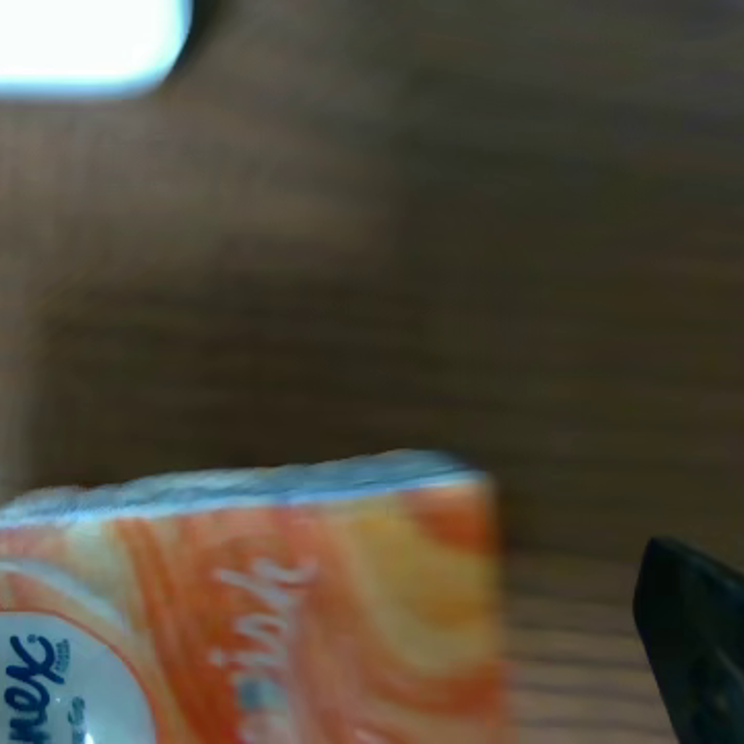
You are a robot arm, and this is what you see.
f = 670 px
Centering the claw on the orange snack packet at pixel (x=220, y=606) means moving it 0.8 centimetres left and 0.7 centimetres up.
